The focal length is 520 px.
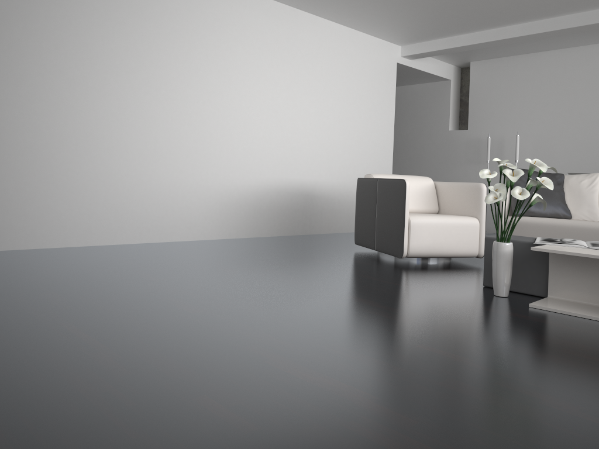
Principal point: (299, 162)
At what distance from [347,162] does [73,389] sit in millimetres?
5046

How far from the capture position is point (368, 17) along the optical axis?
5857mm

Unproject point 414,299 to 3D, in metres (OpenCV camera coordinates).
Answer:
(0.62, 0.74, 2.77)

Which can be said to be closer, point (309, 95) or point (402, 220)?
point (402, 220)

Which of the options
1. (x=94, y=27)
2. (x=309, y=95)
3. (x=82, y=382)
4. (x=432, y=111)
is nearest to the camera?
(x=82, y=382)

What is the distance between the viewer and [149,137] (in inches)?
177

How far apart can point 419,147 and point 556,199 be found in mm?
3661

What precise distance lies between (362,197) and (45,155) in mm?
2608

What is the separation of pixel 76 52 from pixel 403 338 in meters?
3.35

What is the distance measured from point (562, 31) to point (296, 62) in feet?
9.54

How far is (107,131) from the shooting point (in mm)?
4236

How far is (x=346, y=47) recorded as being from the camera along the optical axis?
246 inches

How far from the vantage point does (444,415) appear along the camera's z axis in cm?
138

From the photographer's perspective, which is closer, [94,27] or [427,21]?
[94,27]

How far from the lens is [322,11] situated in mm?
5732

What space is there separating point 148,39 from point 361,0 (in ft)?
7.27

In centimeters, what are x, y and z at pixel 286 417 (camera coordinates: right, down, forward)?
(-3, 66, 133)

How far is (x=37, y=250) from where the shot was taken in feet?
12.5

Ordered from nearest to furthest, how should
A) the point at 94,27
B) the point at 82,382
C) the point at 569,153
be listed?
the point at 82,382 → the point at 94,27 → the point at 569,153

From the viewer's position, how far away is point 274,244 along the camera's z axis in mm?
4844

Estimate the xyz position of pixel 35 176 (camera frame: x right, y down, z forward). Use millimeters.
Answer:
(-1978, 101, 3857)

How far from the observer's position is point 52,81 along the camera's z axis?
12.9ft

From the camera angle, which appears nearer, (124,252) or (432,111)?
(124,252)
